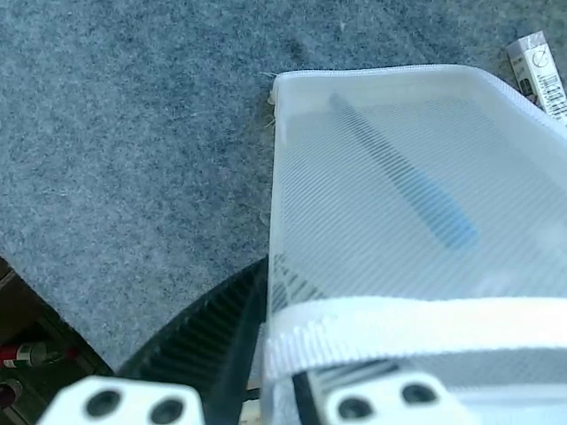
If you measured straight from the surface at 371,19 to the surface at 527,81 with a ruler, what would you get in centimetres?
Around 9.8 cm
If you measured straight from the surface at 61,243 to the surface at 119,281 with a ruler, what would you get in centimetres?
Around 4.4 cm
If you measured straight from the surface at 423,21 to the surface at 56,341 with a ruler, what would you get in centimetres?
Around 105.4 cm
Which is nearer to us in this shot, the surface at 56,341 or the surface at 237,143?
The surface at 237,143
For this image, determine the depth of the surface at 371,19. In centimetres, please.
Around 24.3 cm
